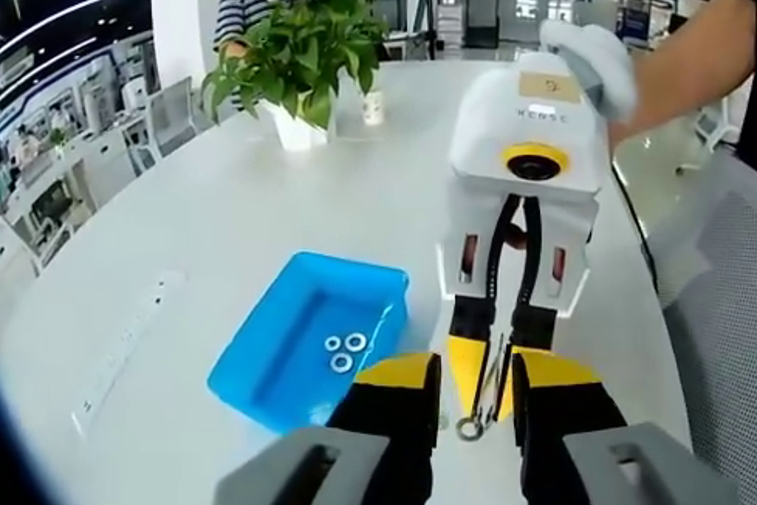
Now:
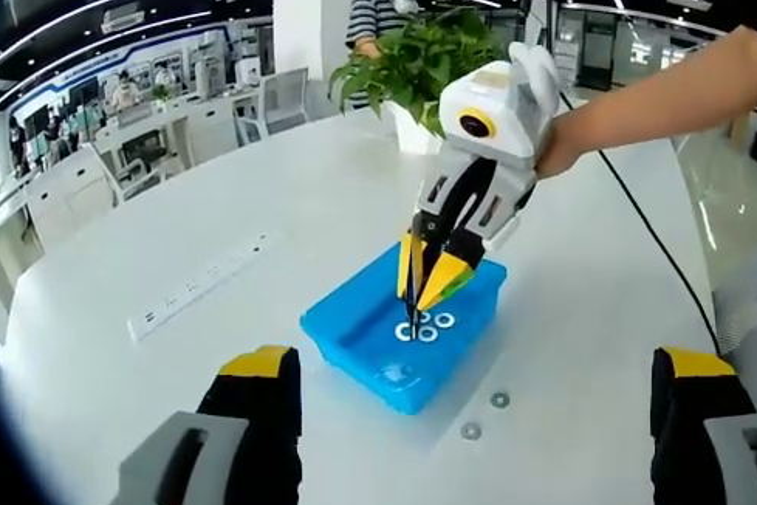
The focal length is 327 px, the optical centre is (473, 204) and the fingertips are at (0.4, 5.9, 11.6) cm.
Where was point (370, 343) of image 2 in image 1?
[285, 386]
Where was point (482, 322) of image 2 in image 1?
[394, 336]
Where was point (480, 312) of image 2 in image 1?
[391, 325]
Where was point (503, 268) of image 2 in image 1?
[404, 272]
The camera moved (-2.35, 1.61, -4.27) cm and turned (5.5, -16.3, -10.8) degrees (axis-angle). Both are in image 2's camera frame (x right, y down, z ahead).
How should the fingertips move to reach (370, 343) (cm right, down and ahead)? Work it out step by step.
In image 1: (285, 386)
Lens distortion: too large to triangulate
Estimated depth ≈ 28.1 cm
Right of the camera ≈ -9.8 cm
Down from the camera ≈ 13.2 cm
From the fingertips = (right, down, depth) - fingertips = (-9.8, 13.2, 28.1) - (0.4, 5.9, 11.6) = (-10.2, 7.3, 16.5) cm
Between the fingers? no
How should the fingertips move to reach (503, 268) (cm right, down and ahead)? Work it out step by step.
In image 1: (404, 272)
Lens distortion: small
Corrected for the turn = (404, 272) rotated by (-5.5, 16.3, 10.8) degrees = (483, 298)
Shift in y = 298 - 268 = 30 px
Pixels from centre = 298 - 204 = 94 px
Depth = (focal length · move down - pixels from centre · move ahead) / shift = (327 · 1.61 - 94 · (-4.27)) / 30 = (526.47 - (-401.38)) / 30 = 927.85 / 30 = 30.9 cm
Right of the camera = (x - centre x) · depth / focal length = (503 - 473) · 30.9 / 327 = 2.8 cm
Down from the camera = (y - centre y) · depth / focal length = (268 - 204) · 30.9 / 327 = 6.0 cm
From the fingertips = (right, down, depth) - fingertips = (2.8, 6.0, 30.9) - (0.4, 5.9, 11.6) = (2.4, 0.1, 19.3) cm
Between the fingers? no
